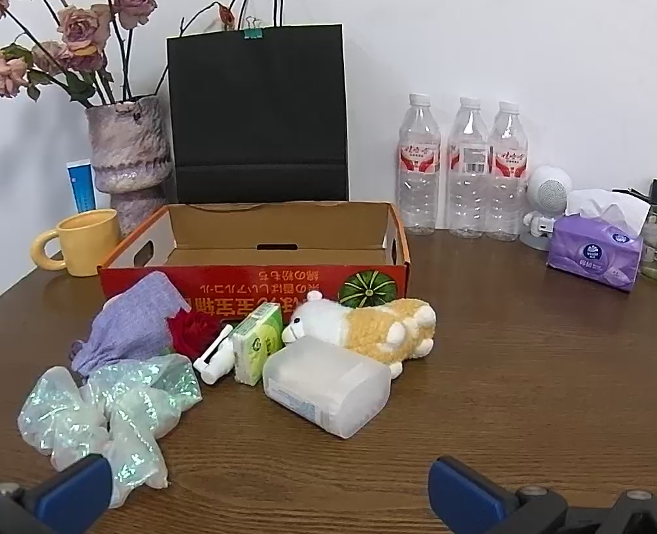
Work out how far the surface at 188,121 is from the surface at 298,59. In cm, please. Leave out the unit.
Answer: 18.3
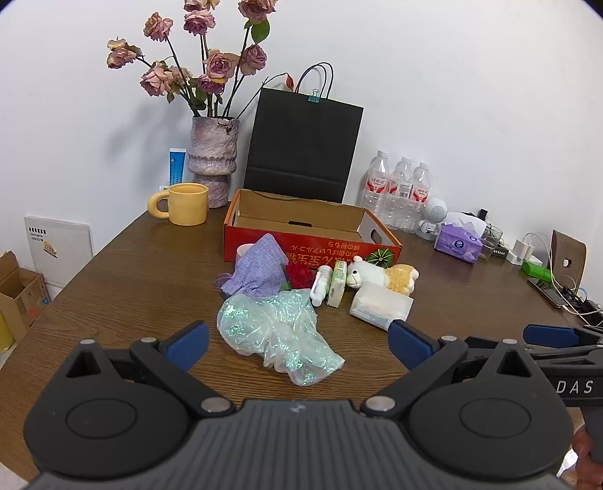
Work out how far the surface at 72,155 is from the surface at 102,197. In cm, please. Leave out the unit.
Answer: 20.6
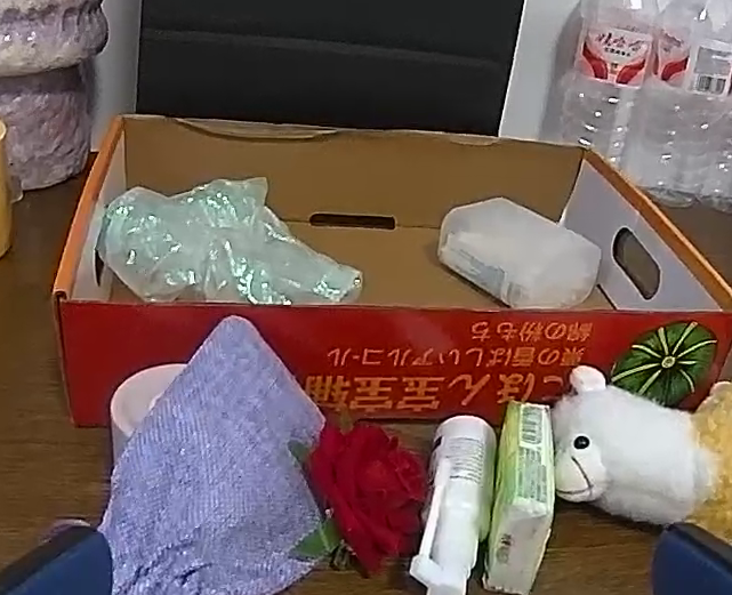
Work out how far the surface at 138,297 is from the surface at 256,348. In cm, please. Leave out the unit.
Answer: 13.2
